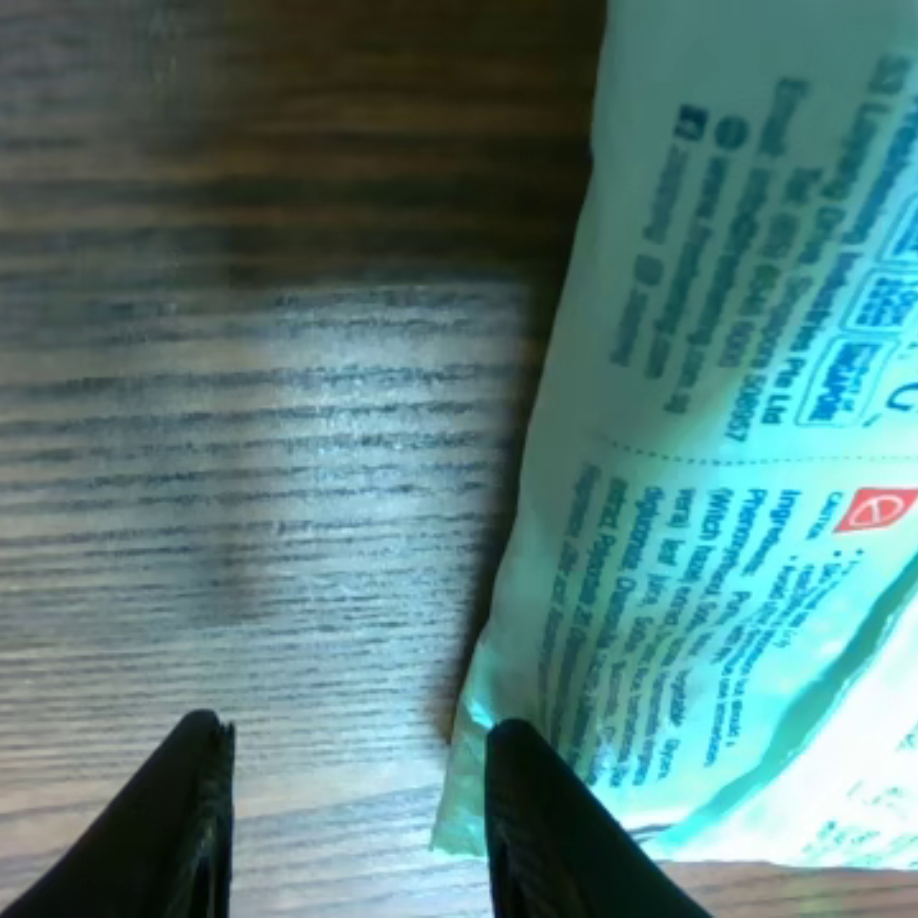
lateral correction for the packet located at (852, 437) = right
